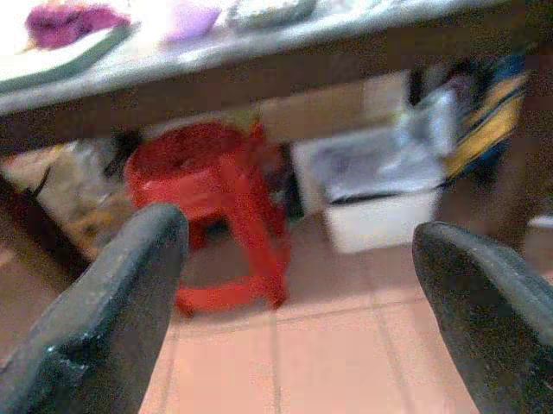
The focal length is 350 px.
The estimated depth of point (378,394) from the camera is 78.9 cm.
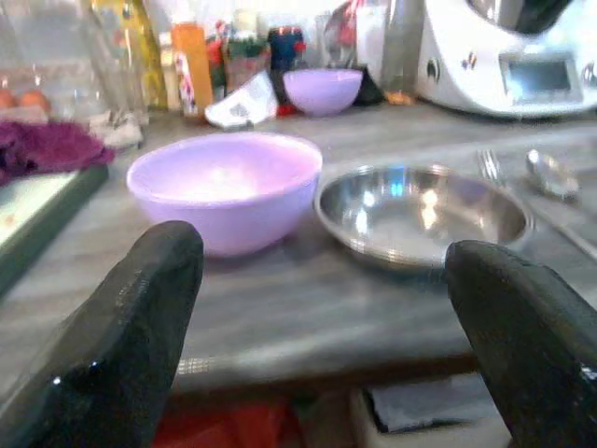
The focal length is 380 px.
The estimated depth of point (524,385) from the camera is 6.9 cm.
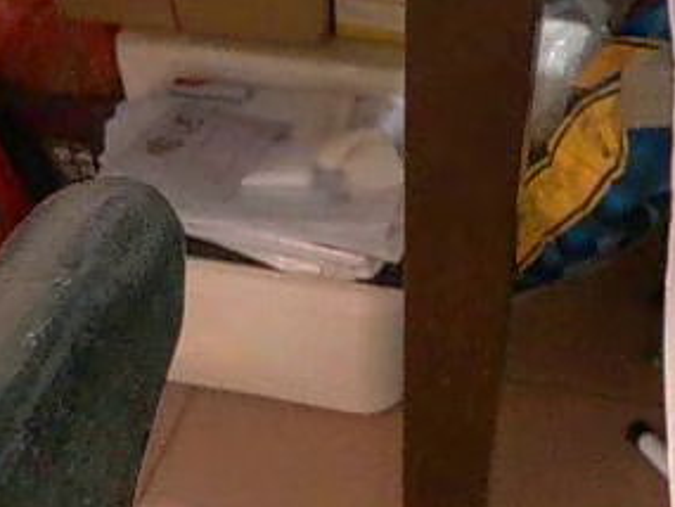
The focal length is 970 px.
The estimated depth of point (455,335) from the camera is 58.9 cm.
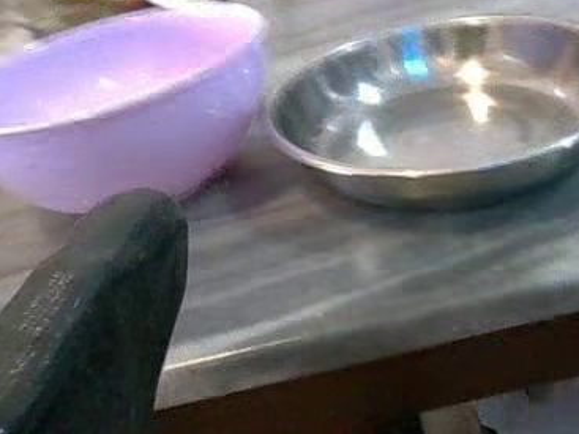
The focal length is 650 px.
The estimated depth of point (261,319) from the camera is 21.8 cm.
